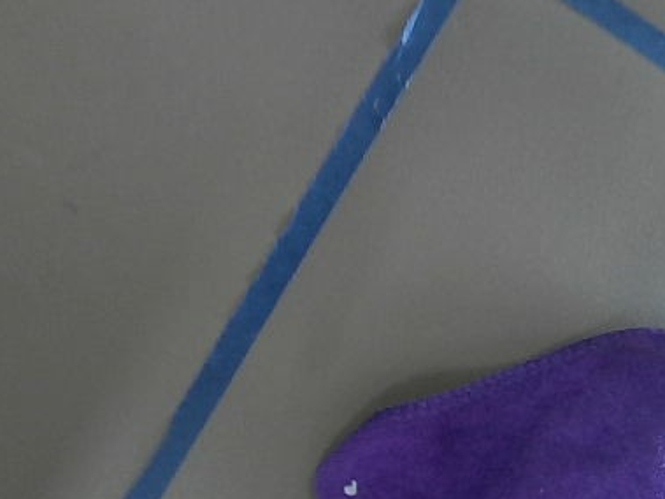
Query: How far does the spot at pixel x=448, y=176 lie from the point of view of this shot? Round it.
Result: Close to 26 cm.
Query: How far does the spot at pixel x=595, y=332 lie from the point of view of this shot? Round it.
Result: Close to 27 cm.
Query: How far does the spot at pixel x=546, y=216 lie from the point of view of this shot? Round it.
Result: Close to 26 cm.
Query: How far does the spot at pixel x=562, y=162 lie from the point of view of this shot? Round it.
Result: Close to 26 cm.
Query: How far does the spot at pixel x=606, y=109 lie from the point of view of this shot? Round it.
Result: Close to 26 cm.
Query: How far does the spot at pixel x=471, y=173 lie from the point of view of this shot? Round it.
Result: Close to 26 cm.
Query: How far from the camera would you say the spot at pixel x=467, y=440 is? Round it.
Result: About 25 cm.
